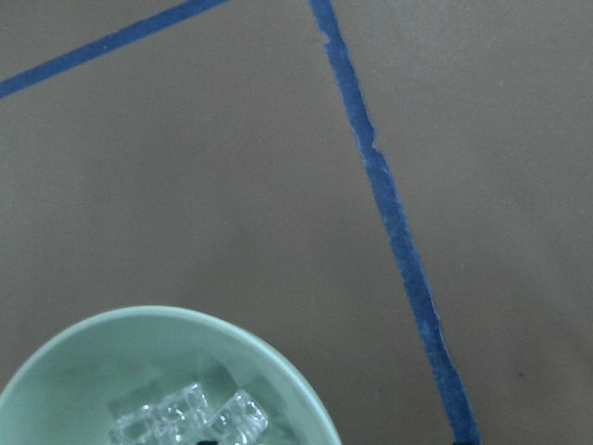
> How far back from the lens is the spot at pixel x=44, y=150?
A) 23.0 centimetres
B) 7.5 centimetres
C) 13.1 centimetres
A
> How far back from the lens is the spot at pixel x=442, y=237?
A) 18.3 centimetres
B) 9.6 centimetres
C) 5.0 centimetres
A
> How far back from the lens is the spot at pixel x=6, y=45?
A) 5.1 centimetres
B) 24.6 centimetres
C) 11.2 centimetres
B
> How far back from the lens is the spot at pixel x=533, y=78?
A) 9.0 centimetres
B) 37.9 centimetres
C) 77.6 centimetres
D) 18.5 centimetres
D
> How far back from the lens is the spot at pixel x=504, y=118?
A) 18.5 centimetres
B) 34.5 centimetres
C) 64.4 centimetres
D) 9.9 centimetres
A
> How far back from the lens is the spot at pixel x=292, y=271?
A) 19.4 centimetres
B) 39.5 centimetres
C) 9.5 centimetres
A
